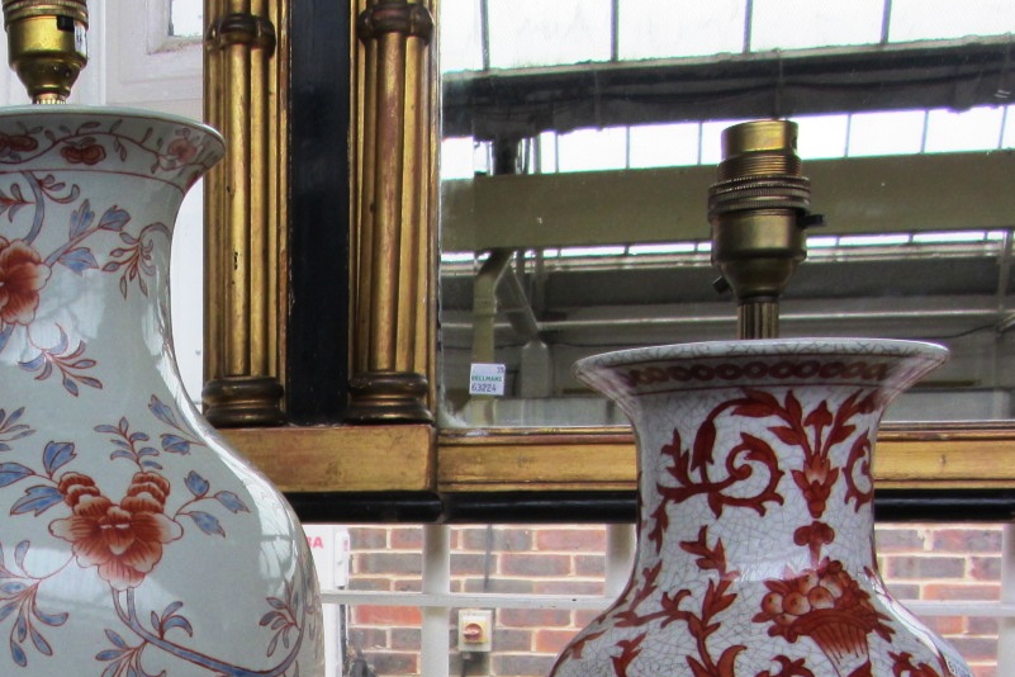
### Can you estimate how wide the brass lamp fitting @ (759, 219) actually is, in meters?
0.042m.

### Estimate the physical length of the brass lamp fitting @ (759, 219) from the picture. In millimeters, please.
81mm.

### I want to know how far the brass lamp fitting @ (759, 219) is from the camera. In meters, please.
0.925m.

